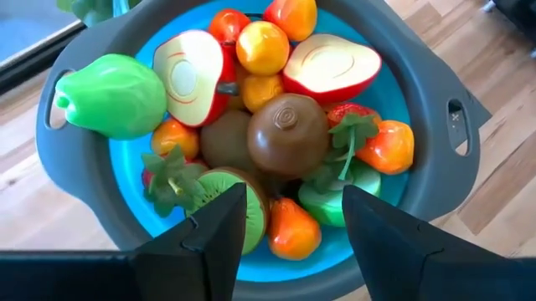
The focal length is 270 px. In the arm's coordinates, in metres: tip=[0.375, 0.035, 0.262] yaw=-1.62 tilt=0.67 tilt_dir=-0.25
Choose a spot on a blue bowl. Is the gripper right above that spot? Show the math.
Blue bowl: pixel (79, 181)
Going straight down, the gripper lands at: (272, 212)
Gap right in the image ≈ -0.105 m
Gap up in the image ≈ 0.014 m
Image right, in the arm's axes = (cos(yaw), sin(yaw)) = (cos(-1.62), sin(-1.62)) = (-0.049, -0.999)
Image up, in the arm's axes = (-sin(yaw), cos(yaw)) = (0.999, -0.049)
Move = gap right × image right + gap up × image up = -0.105 × (-0.049, -0.999) + 0.014 × (0.999, -0.049) = (0.019, 0.104) m
New position = tip + move = (0.375, 0.035) + (0.019, 0.104) = (0.394, 0.139) m
Length of the move = √(0.019² + 0.104²) = 0.106 m
Lined up (within 0.02 m)? 0.106 ≥ 0.02, so no
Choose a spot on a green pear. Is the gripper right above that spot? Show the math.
Green pear: pixel (117, 92)
Going straight down, the gripper lands at: (272, 212)
Gap right in the image ≈ -0.085 m
Gap up in the image ≈ 0.056 m
Image right, in the arm's axes = (cos(yaw), sin(yaw)) = (cos(-1.62), sin(-1.62)) = (-0.049, -0.999)
Image up, in the arm's axes = (-sin(yaw), cos(yaw)) = (0.999, -0.049)
Move = gap right × image right + gap up × image up = -0.085 × (-0.049, -0.999) + 0.056 × (0.999, -0.049) = (0.060, 0.082) m
New position = tip + move = (0.375, 0.035) + (0.060, 0.082) = (0.435, 0.117) m
Length of the move = √(0.060² + 0.082²) = 0.102 m
Lined up (within 0.02 m)? 0.102 ≥ 0.02, so no
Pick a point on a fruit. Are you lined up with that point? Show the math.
Fruit: pixel (288, 125)
Going straight down, the gripper lands at: (272, 212)
Gap right in the image ≈ 0.003 m
Gap up in the image ≈ 0.041 m
Image right, in the arm's axes = (cos(yaw), sin(yaw)) = (cos(-1.62), sin(-1.62)) = (-0.049, -0.999)
Image up, in the arm's axes = (-sin(yaw), cos(yaw)) = (0.999, -0.049)
Move = gap right × image right + gap up × image up = 0.003 × (-0.049, -0.999) + 0.041 × (0.999, -0.049) = (0.041, -0.005) m
New position = tip + move = (0.375, 0.035) + (0.041, -0.005) = (0.416, 0.030) m
Length of the move = √(0.041² + (-0.005)²) = 0.041 m
Lined up (within 0.02 m)? 0.041 ≥ 0.02, so no
